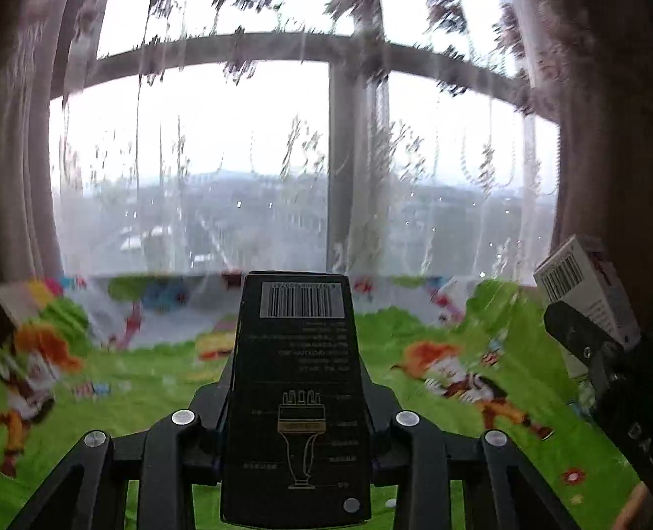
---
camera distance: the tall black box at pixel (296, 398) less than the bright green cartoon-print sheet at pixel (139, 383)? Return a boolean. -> True
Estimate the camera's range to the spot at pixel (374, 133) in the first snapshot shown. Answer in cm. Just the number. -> 59.2
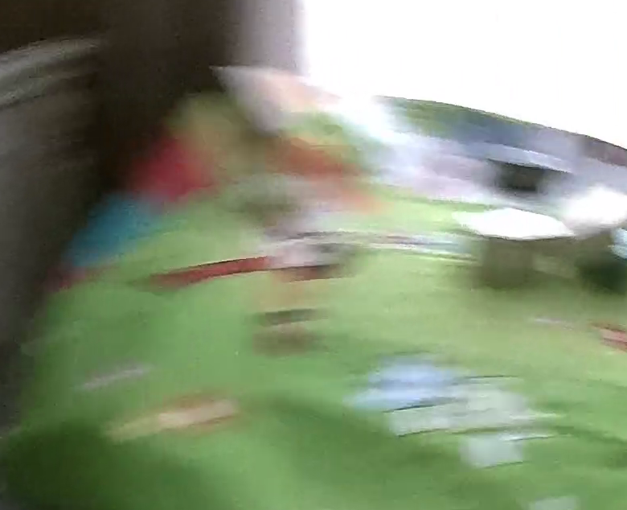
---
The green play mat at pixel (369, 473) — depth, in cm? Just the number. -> 21.4
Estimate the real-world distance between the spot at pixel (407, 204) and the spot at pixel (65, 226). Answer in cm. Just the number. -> 36.8
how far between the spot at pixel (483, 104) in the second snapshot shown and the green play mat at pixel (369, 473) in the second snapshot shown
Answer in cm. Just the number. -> 57.7
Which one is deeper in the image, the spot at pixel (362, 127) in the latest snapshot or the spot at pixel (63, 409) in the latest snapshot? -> spot at pixel (362, 127) in the latest snapshot
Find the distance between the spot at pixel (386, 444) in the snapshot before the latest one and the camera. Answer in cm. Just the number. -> 7.2
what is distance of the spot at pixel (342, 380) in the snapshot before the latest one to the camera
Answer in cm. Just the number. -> 8.8
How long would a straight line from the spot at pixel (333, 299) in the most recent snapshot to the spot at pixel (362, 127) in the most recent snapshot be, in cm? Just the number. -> 30.6
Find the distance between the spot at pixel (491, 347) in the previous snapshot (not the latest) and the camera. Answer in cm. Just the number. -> 44.4
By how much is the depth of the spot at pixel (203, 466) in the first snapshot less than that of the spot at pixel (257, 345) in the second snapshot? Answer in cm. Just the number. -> 23.4
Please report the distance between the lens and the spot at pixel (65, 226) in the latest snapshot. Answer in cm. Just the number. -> 50.6
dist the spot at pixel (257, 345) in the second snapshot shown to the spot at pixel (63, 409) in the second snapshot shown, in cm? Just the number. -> 12.0
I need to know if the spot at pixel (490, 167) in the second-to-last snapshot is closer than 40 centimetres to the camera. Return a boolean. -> False
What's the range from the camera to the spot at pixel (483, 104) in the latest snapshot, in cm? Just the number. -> 64.8
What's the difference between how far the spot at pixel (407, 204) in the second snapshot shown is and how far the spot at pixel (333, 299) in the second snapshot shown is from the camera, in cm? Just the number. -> 15.2
